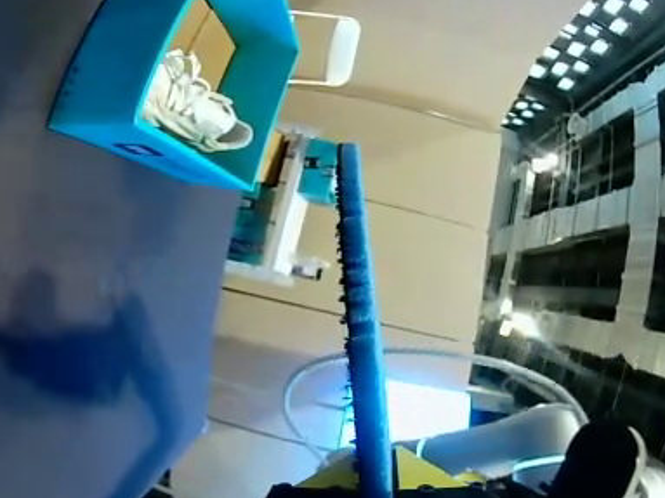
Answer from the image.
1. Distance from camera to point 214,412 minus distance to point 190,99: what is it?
In this image, point 214,412 is behind point 190,99 by roughly 1.63 meters.
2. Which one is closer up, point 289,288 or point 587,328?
Of point 289,288 and point 587,328, the lower depth value goes to point 289,288.
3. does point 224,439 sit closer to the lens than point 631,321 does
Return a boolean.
true
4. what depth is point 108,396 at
The z-distance from the camera to point 108,396 is 0.49 meters.
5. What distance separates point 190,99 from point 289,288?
Between point 190,99 and point 289,288, the distance is 1.86 meters.
